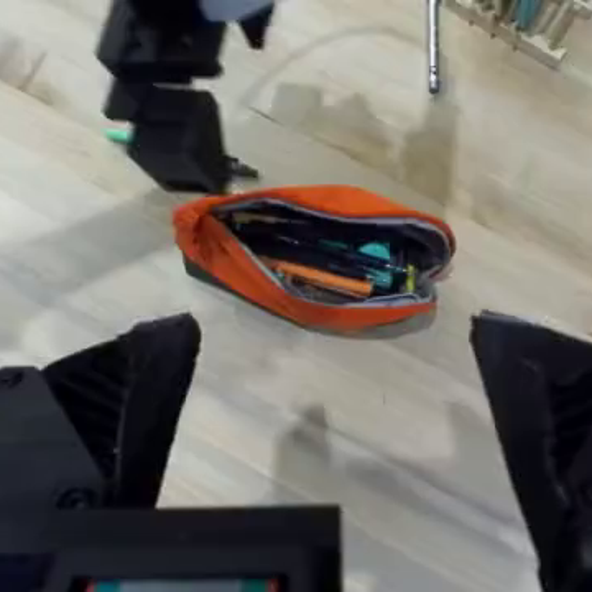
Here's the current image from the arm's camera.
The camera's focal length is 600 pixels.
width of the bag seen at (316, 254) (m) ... 0.11
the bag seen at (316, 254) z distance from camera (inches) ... 20
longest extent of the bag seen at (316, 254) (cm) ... 22
